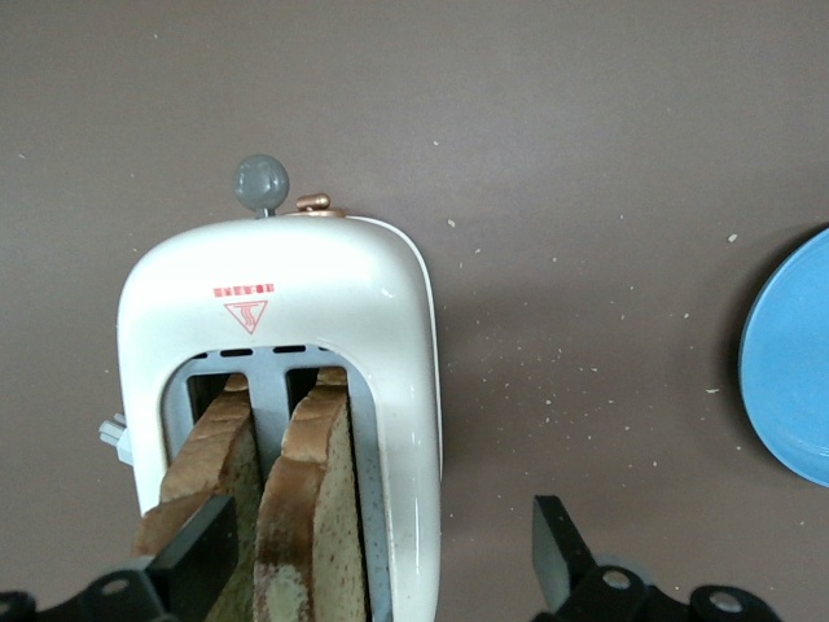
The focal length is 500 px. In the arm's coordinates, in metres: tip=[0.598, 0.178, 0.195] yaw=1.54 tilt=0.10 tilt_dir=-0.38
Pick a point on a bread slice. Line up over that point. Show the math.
Bread slice: pixel (311, 517)
Spot straight below the gripper: (397, 450)
Gap right in the picture ≈ -0.021 m
Gap up in the picture ≈ 0.005 m (measured parallel to the ground, though from here the point appears below the landing spot)
Picture right, in the arm's axes = (cos(yaw), sin(yaw)) = (cos(1.54), sin(1.54)) = (0.031, 1.000)
Picture up, in the arm's axes = (-sin(yaw), cos(yaw)) = (-1.000, 0.031)
Move = gap right × picture right + gap up × picture up = -0.021 × (0.031, 1.000) + 0.005 × (-1.000, 0.031) = (-0.006, -0.021) m
New position = tip + move = (0.598, 0.178) + (-0.006, -0.021) = (0.592, 0.157) m
Distance to move = √((-0.006)² + (-0.021)²) = 0.022 m
Already lined up (within 0.02 m)? 0.022 ≥ 0.02, so no
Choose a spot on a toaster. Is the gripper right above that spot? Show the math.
Toaster: pixel (390, 297)
Spot straight below the gripper: (397, 450)
Gap right in the picture ≈ -0.002 m
Gap up in the picture ≈ 0.062 m
Picture right, in the arm's axes = (cos(yaw), sin(yaw)) = (cos(1.54), sin(1.54)) = (0.031, 1.000)
Picture up, in the arm's axes = (-sin(yaw), cos(yaw)) = (-1.000, 0.031)
Move = gap right × picture right + gap up × picture up = -0.002 × (0.031, 1.000) + 0.062 × (-1.000, 0.031) = (-0.062, 0.000) m
New position = tip + move = (0.598, 0.178) + (-0.062, 0.000) = (0.536, 0.178) m
Distance to move = √((-0.062)² + 0.000²) = 0.062 m
Lined up (within 0.02 m)? 0.062 ≥ 0.02, so no
